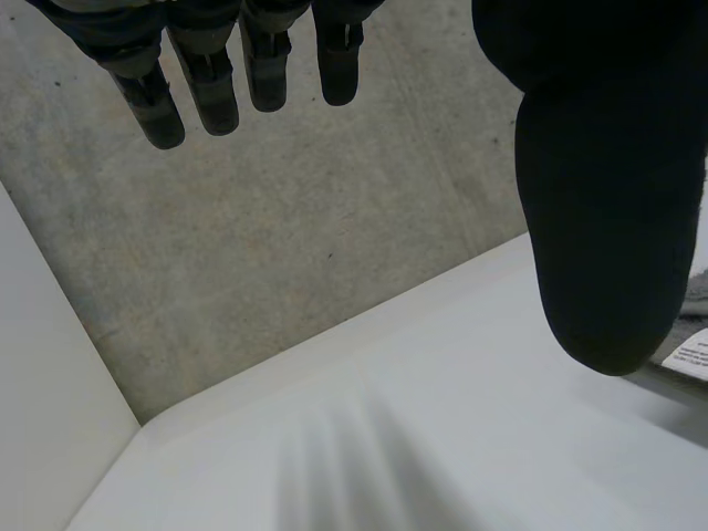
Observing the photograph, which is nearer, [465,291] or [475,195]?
[465,291]

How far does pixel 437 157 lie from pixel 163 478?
0.546 metres

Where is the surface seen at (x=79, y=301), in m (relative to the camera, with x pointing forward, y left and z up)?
(0.608, 0.390, -0.046)

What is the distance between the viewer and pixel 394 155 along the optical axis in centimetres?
65.6

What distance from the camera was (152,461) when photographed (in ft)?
1.502

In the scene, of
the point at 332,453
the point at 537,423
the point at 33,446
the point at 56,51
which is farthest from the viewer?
the point at 56,51

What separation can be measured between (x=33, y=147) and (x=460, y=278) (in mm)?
609

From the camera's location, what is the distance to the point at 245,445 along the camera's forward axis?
1.288 feet

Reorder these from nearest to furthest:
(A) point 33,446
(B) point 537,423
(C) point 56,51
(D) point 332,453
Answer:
(B) point 537,423, (D) point 332,453, (A) point 33,446, (C) point 56,51

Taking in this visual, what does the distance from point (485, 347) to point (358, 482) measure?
0.164 m

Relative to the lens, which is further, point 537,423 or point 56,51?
point 56,51

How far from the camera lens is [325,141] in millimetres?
639

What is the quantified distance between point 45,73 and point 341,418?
0.599m

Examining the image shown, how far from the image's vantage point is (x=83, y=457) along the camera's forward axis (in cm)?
48.2

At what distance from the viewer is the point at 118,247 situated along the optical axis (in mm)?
610

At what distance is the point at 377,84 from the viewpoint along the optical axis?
0.642m

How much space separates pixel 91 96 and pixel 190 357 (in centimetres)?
38.8

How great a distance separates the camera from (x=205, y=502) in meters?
0.328

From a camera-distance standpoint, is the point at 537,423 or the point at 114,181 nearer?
the point at 537,423

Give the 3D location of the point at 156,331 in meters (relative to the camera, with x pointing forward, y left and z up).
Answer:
(0.628, 0.288, -0.090)

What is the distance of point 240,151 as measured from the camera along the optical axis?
622 mm

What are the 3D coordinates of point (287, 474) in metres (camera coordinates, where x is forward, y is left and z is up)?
(0.316, 0.050, -0.150)

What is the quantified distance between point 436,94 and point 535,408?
0.525 meters
